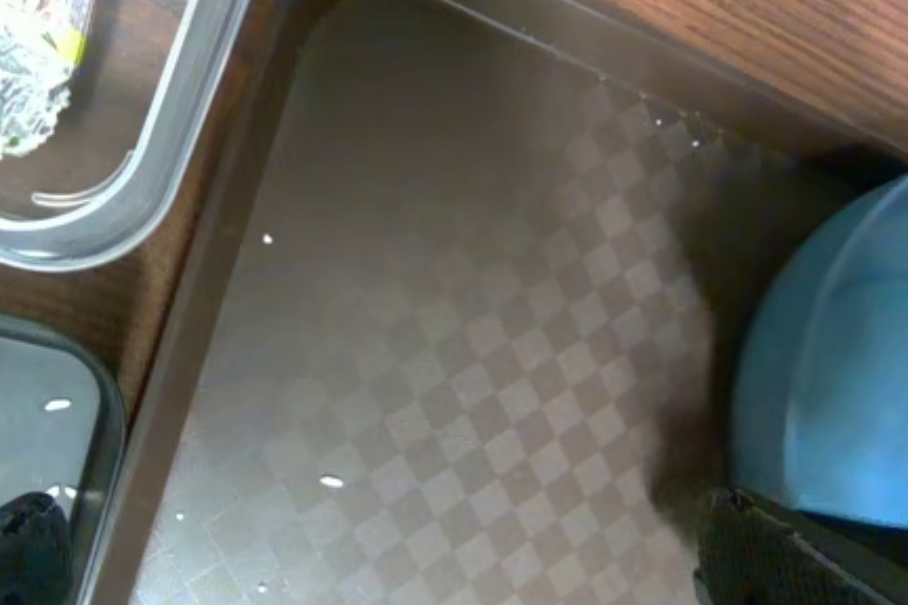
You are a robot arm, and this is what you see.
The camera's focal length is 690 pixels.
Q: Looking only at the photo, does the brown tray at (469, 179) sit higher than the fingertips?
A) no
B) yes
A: B) yes
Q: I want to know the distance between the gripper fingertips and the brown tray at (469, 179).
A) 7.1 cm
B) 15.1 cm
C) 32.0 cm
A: B) 15.1 cm
